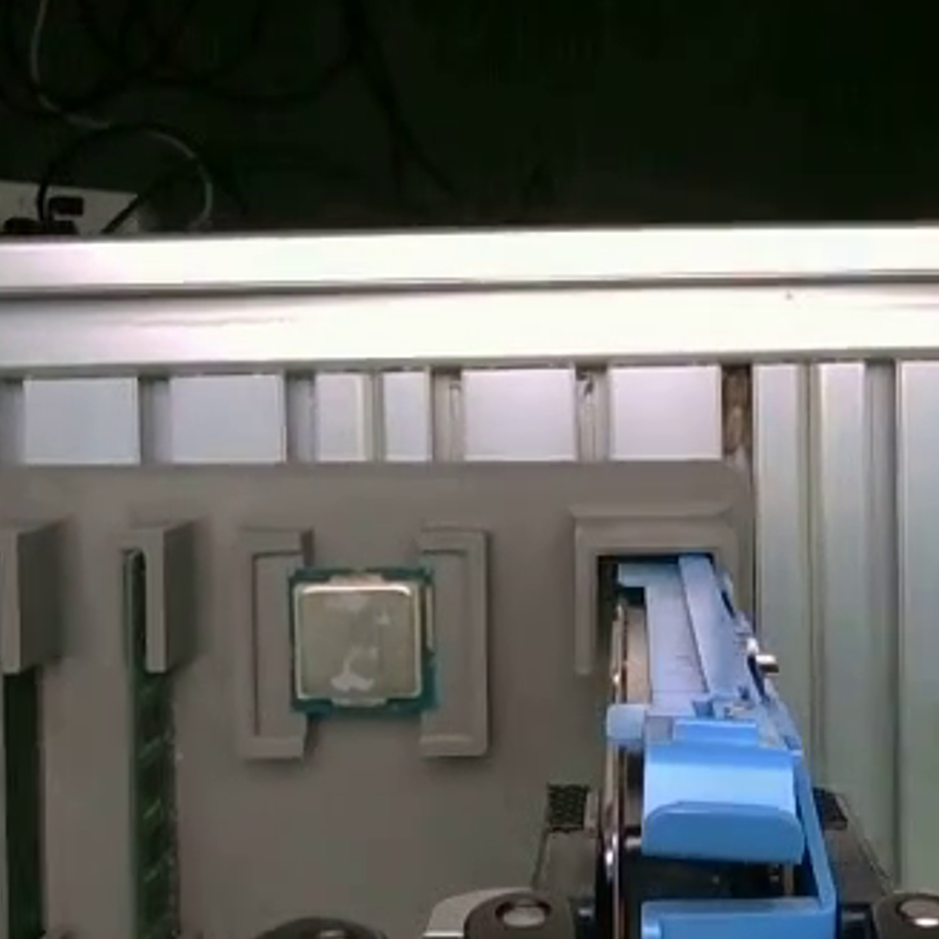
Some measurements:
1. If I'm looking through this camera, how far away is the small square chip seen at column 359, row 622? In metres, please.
I'd say 0.290 m.
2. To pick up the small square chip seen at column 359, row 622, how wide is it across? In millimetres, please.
It's about 34 mm across.
